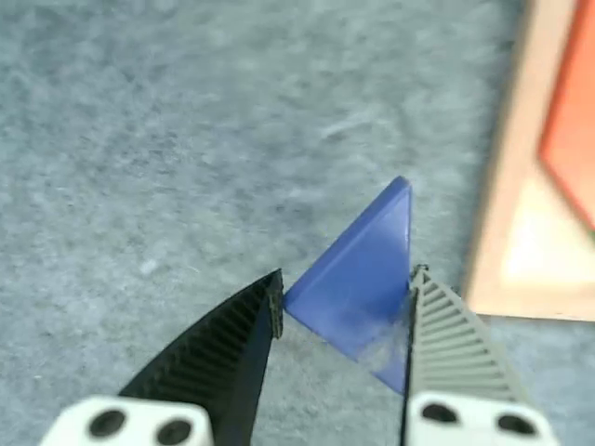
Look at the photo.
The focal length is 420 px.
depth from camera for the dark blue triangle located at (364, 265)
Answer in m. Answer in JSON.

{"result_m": 0.120}

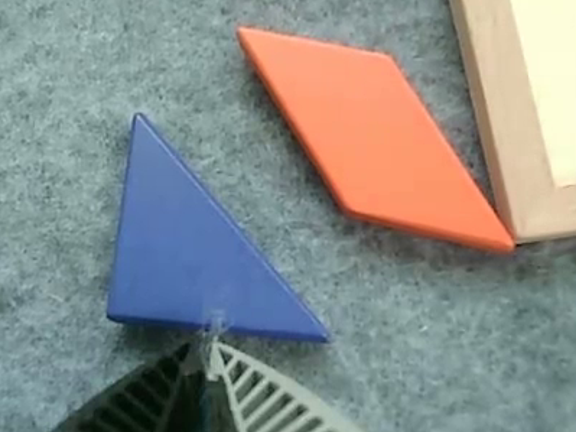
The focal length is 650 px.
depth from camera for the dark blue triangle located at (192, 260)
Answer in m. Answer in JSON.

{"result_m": 0.132}

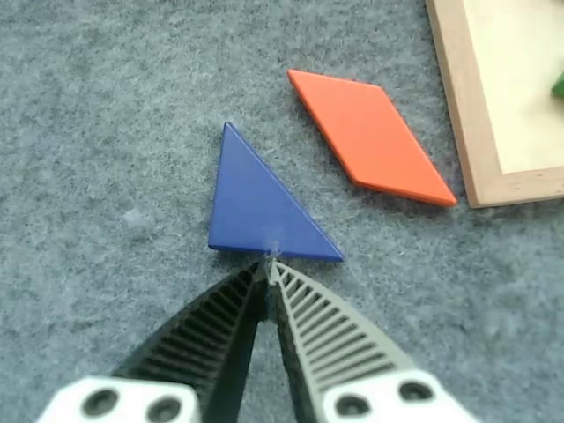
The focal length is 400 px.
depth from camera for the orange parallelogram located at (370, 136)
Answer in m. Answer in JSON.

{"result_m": 0.134}

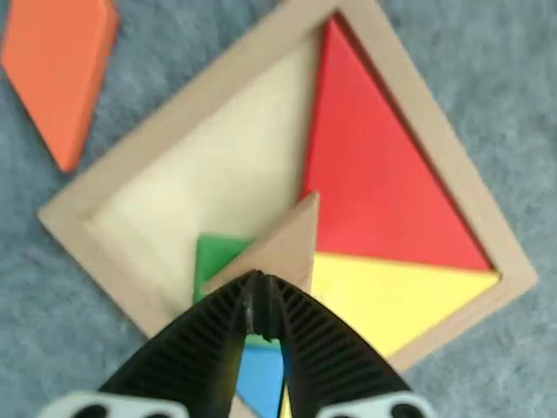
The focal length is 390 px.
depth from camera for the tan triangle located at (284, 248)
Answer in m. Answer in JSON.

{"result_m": 0.123}

